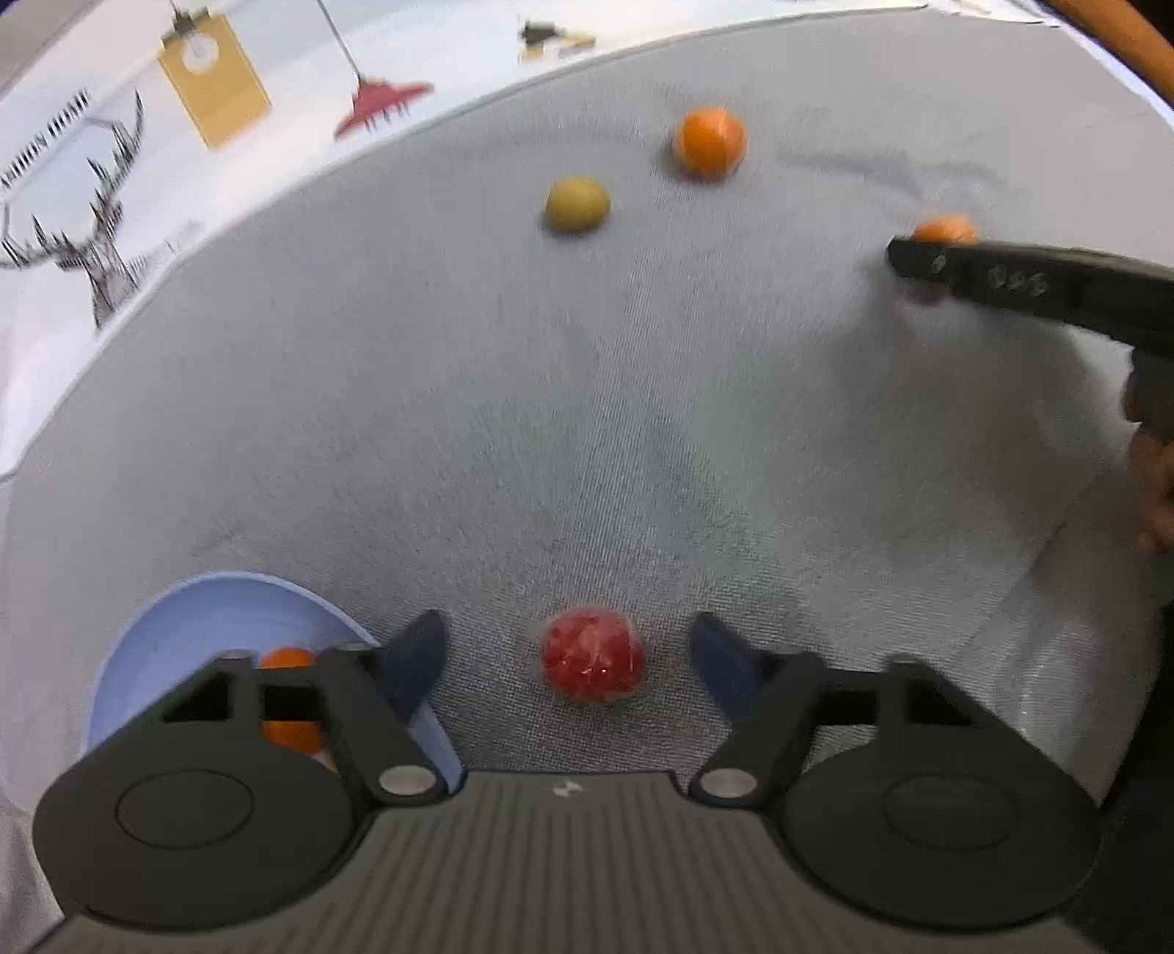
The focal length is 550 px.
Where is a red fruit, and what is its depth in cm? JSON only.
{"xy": [593, 654], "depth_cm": 14.5}
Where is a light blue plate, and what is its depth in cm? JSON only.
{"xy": [202, 617], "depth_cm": 17.3}
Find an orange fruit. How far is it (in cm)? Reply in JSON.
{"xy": [711, 137], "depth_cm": 21.8}
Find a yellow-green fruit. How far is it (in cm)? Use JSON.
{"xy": [577, 203], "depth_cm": 22.5}
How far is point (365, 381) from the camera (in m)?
0.221
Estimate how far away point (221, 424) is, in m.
0.227
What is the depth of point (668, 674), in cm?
16.1
